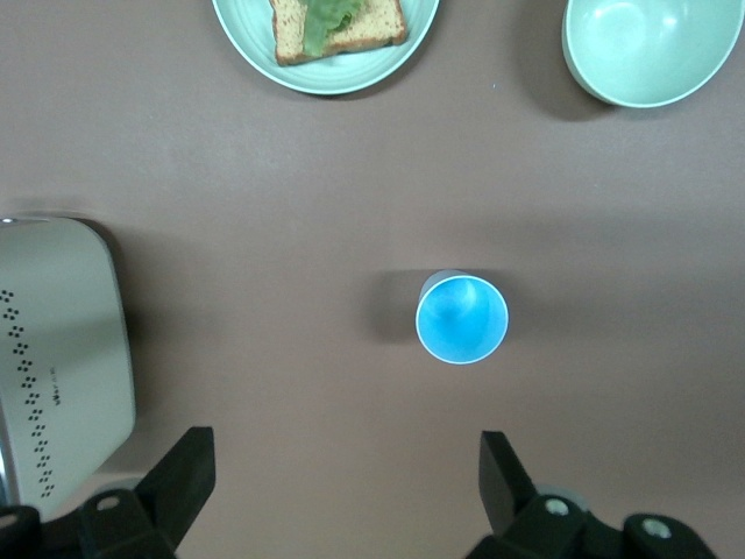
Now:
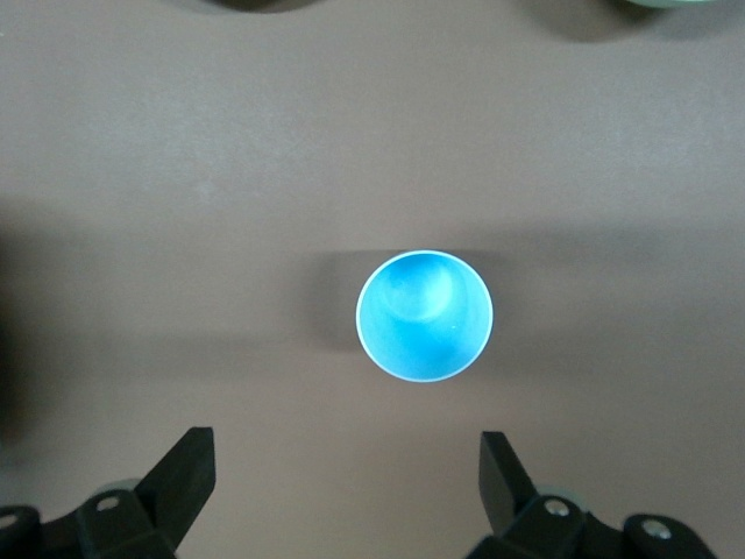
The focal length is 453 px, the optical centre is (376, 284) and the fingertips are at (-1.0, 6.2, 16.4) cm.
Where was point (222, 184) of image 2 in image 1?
[307, 222]
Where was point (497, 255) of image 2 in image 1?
[510, 271]
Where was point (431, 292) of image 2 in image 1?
[461, 300]
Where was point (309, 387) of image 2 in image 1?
[369, 370]
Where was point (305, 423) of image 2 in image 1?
[364, 398]
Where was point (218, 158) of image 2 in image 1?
[304, 203]
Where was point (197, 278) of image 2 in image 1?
[287, 290]
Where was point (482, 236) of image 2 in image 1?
[499, 259]
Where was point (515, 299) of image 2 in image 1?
[524, 299]
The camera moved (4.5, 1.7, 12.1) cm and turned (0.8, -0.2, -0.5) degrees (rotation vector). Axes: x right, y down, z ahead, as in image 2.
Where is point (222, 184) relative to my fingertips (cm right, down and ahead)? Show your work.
Same point in image 1: (307, 222)
Lens distortion: small
Without the rotation = (307, 222) rotated by (-0.8, 0.2, 0.5) degrees = (309, 228)
Parallax in x = 309 − 222 = 87 px
Pixels from centre = 309 − 376 = -67 px
Depth = (focal length × move right − pixels from centre × move ahead) ÷ parallax = (453 × 4.5 − (-67) × 12.1) ÷ 87 = (2038.5 − (-810.7)) ÷ 87 = 2849.2 ÷ 87 = 32.7 cm
Right of the camera = (x − centre x) × depth ÷ focal length = (222 − 376) × 32.7 ÷ 453 = -11.1 cm
Down from the camera = (y − centre y) × depth ÷ focal length = (184 − 284) × 32.7 ÷ 453 = -7.2 cm
From the fingertips = (right, down, depth) − fingertips = (-11.1, -7.2, 32.7) − (-1.0, 6.2, 16.4) = (-10.1, -13.4, 16.3) cm
Is that point where the fingertips would close? no
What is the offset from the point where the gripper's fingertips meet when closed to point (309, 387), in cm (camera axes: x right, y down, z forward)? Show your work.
Same point in image 1: (369, 370)
Lens distortion: small
Without the rotation = (369, 370) rotated by (-0.8, 0.2, 0.5) degrees = (370, 377)
Parallax in x = 370 − 309 = 61 px
Pixels from centre = 370 − 376 = -6 px
Depth = (focal length × move right − pixels from centre × move ahead) ÷ parallax = (453 × 4.5 − (-6) × 12.1) ÷ 61 = (2038.5 − (-72.6)) ÷ 61 = 2111.1 ÷ 61 = 34.6 cm
Right of the camera = (x − centre x) × depth ÷ focal length = (309 − 376) × 34.6 ÷ 453 = -5.1 cm
Down from the camera = (y − centre y) × depth ÷ focal length = (387 − 284) × 34.6 ÷ 453 = 7.9 cm
From the fingertips = (right, down, depth) − fingertips = (-5.1, 7.9, 34.6) − (-1.0, 6.2, 16.4) = (-4.1, 1.7, 18.2) cm
Is that point where the fingertips would close? no
